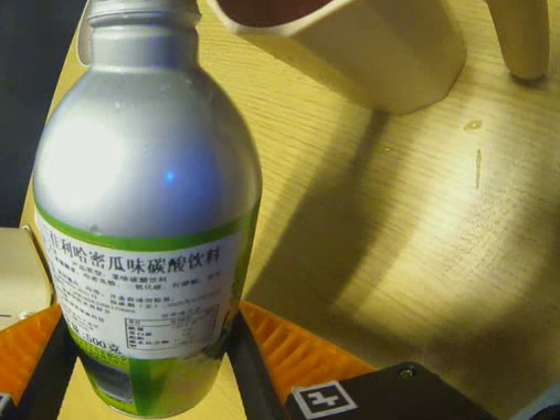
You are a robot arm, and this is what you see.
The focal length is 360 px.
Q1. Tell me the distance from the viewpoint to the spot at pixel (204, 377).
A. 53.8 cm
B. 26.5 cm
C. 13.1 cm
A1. C

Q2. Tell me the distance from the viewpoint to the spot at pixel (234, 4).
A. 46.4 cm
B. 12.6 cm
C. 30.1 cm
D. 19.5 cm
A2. B

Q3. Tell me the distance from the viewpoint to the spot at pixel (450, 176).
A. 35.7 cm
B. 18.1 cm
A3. B

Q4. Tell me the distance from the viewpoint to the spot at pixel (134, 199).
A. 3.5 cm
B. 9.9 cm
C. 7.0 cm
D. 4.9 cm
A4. C

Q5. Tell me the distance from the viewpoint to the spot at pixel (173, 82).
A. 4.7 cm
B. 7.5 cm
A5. B

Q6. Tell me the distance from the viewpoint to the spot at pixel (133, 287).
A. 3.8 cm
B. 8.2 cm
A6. B

